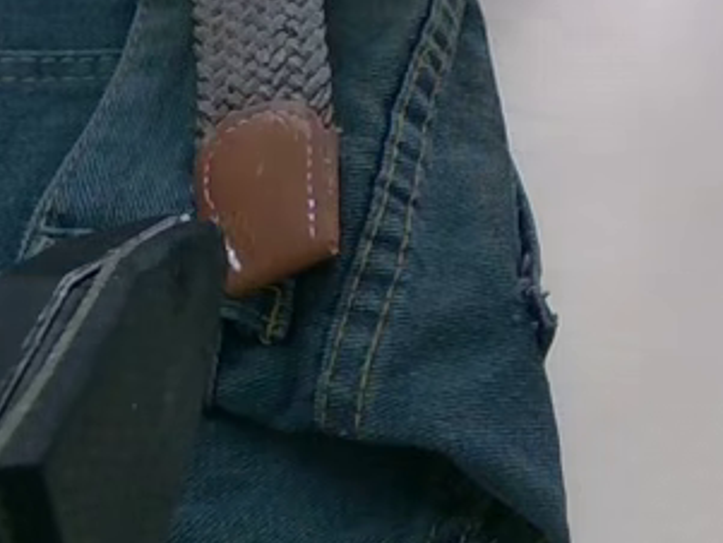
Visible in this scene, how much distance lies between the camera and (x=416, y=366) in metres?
0.17

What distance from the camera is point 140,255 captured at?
0.08 meters

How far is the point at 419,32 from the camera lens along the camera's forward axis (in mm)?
204

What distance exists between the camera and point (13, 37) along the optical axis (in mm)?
212

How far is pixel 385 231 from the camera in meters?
0.18

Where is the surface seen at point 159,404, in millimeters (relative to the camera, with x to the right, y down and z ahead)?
(-17, 11, 83)

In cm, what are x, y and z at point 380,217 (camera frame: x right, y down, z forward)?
(0.4, -1.0, 17.9)

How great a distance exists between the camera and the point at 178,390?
89mm

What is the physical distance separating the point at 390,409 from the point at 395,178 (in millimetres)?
47

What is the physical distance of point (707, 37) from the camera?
346mm

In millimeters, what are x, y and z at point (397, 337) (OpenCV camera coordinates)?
(7, 11, 168)

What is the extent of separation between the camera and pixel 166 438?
0.282 ft

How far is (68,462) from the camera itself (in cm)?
6.6
